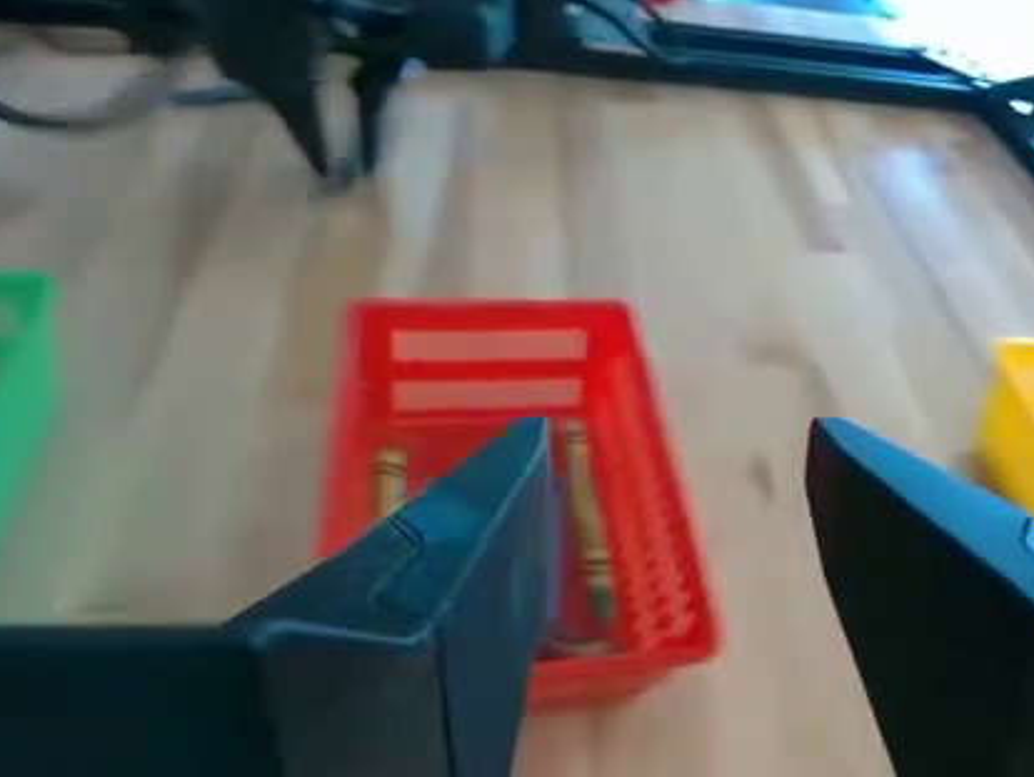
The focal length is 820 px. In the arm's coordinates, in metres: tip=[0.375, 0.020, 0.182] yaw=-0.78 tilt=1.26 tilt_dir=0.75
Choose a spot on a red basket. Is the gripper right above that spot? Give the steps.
Red basket: pixel (488, 395)
Where the gripper would land: below the image
Offset right in the image ≈ -0.047 m
Offset up in the image ≈ 0.174 m
Image right, in the arm's axes = (cos(yaw), sin(yaw)) = (cos(-0.78), sin(-0.78)) = (0.711, -0.703)
Image up, in the arm's axes = (-sin(yaw), cos(yaw)) = (0.703, 0.711)
Move = offset right × image right + offset up × image up = -0.047 × (0.711, -0.703) + 0.174 × (0.703, 0.711) = (0.089, 0.157) m
Target = tip + move = (0.375, 0.020) + (0.089, 0.157) = (0.464, 0.177) m
Length of the move = √(0.089² + 0.157²) = 0.180 m
Lined up (within 0.02 m)? 0.180 ≥ 0.02, so no
